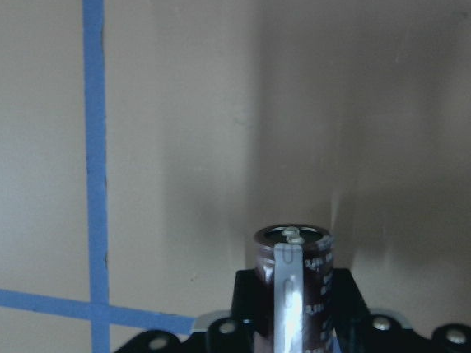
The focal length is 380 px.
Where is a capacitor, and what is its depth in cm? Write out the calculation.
Location: (294, 270)
Edges: (263, 288), (331, 288)
Size in the image = 331 - 263 = 68 px
Physical size: about 2.4 cm
Depth = focal length * physical size / size in the image = 380 * 2.4 / 68 = 13.4 cm
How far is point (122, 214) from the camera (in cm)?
17.7
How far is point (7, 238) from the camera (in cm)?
18.8
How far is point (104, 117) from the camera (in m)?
0.170
